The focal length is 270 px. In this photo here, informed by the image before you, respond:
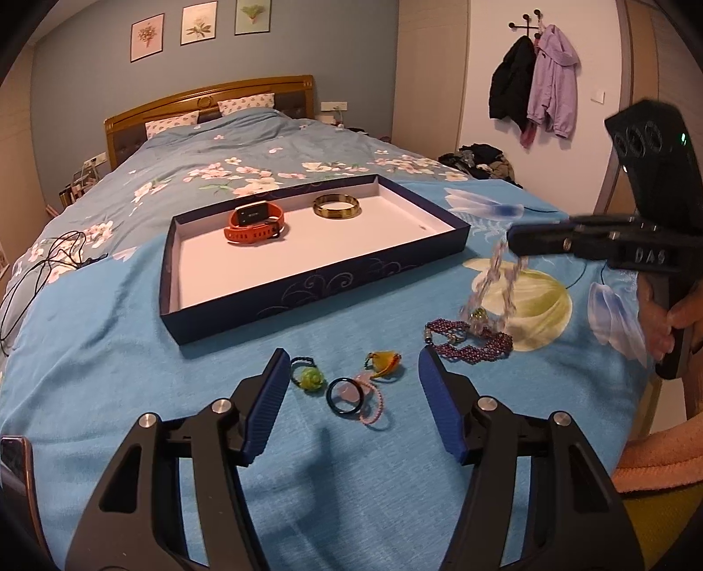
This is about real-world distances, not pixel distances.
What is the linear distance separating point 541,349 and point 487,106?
6.418 ft

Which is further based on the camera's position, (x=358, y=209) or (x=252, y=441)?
(x=358, y=209)

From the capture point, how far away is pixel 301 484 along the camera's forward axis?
107 mm

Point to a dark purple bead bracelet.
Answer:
(470,340)

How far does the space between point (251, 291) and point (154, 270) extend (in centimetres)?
15.4

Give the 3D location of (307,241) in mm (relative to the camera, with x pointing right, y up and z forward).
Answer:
(-50, 44, 282)

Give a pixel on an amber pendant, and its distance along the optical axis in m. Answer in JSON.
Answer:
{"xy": [384, 362], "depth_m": 0.162}

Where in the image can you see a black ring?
(346, 397)

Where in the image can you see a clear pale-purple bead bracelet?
[496,290]

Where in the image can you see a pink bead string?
(373, 406)

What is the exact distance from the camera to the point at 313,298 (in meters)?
0.210

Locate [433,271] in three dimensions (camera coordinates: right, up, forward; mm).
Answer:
(75, 11, 252)

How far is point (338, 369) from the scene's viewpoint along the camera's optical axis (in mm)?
166

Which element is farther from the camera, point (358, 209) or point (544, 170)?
point (544, 170)

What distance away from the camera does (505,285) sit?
23.8cm

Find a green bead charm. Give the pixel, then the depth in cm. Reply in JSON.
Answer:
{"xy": [309, 378], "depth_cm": 15.1}

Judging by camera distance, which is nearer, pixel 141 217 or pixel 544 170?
pixel 141 217

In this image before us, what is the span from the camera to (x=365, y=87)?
6.758ft

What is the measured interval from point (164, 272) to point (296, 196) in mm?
203

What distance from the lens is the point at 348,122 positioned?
7.329 feet

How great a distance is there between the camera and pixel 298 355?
0.173 metres

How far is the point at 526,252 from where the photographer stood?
0.479 ft

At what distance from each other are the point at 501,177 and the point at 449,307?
1.645m
